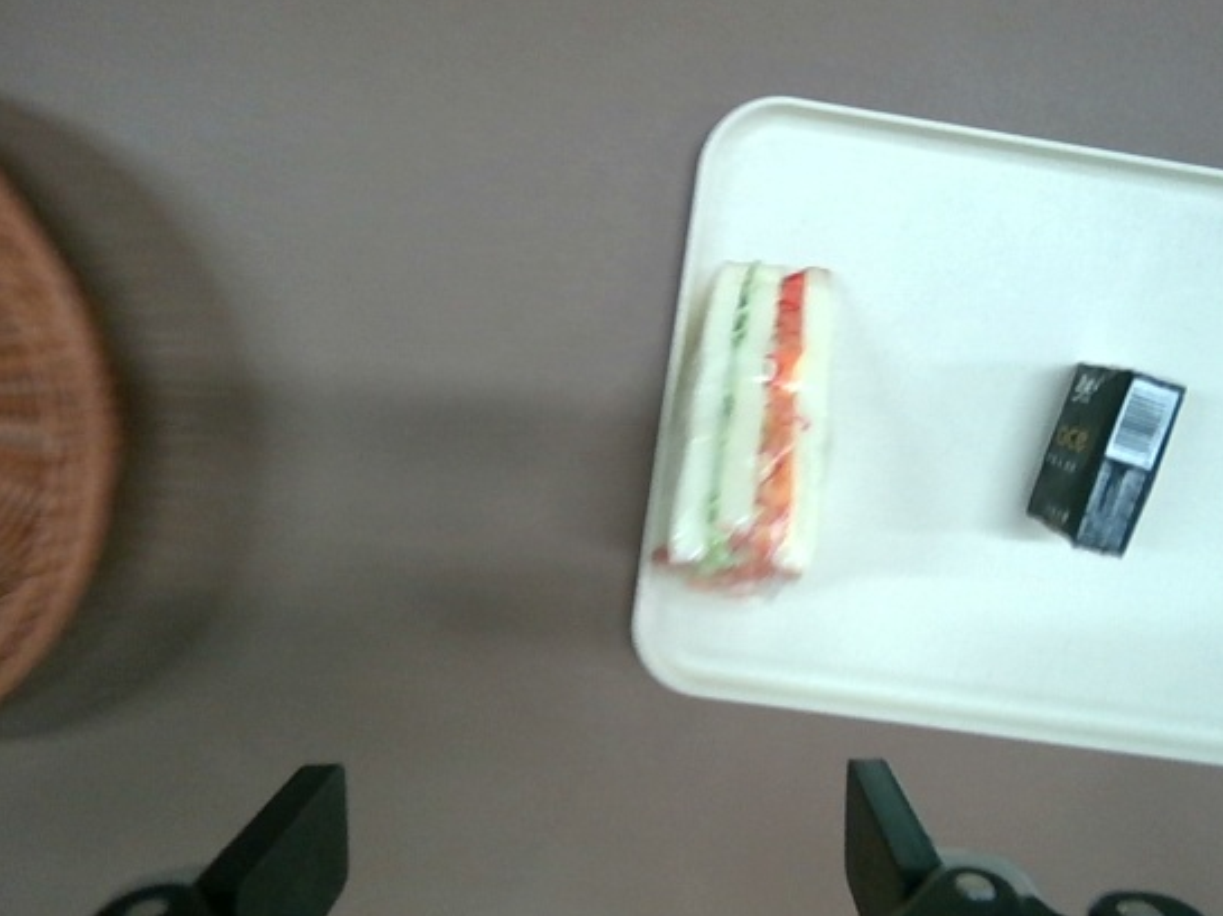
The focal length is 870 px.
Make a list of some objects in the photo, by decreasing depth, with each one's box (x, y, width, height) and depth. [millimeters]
1. small black box: [1028, 365, 157, 190]; 342 mm
2. wrapped sandwich: [659, 264, 172, 327]; 321 mm

